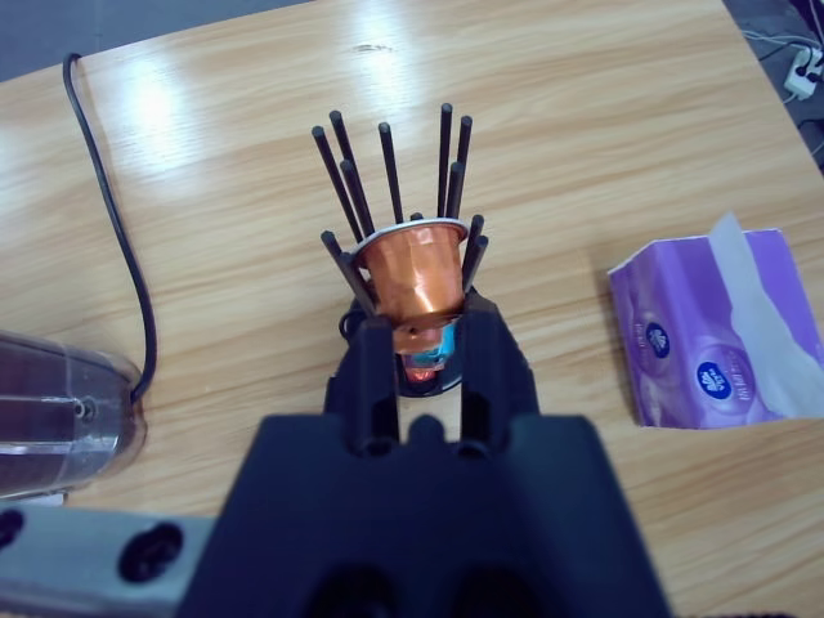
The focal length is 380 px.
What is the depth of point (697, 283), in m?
0.240
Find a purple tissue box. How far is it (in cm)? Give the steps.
Location: (715, 330)
Opposite edges: (699, 236), (738, 425)
Size in the image = √((738 - 699)² + (425 - 236)²) = 193 px
Physical size ≈ 11.9 cm
Depth = focal length × physical size / size in the image = 380 × 11.9 / 193 = 23.4 cm
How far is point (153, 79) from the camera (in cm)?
35.7
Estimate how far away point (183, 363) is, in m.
0.296
